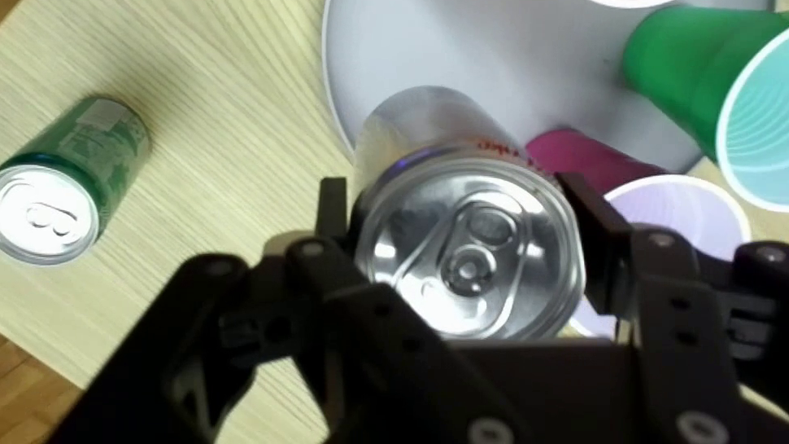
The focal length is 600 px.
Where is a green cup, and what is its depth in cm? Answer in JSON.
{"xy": [747, 72], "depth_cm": 25.3}
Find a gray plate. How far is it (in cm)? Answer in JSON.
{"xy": [454, 15], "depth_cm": 35.4}
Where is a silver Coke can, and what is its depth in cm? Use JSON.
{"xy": [464, 225], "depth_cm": 14.3}
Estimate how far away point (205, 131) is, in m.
0.379
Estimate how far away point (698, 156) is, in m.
0.390
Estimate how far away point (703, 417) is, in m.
0.073
